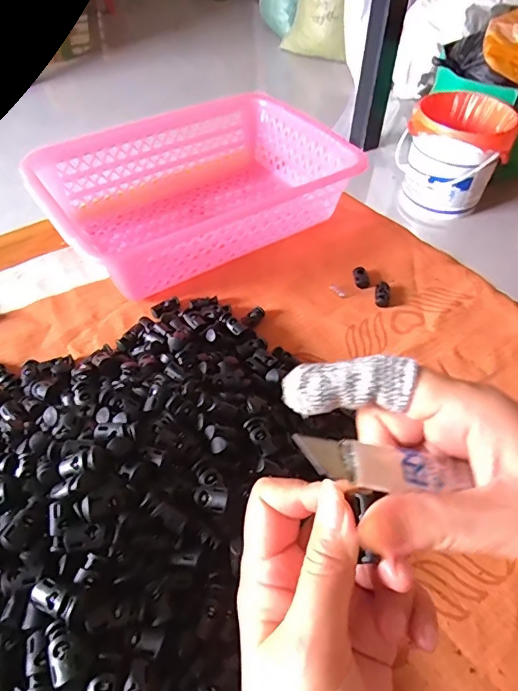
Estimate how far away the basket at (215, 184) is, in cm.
51.4
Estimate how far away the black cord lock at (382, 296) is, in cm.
46.5
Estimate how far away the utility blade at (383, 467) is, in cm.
19.1
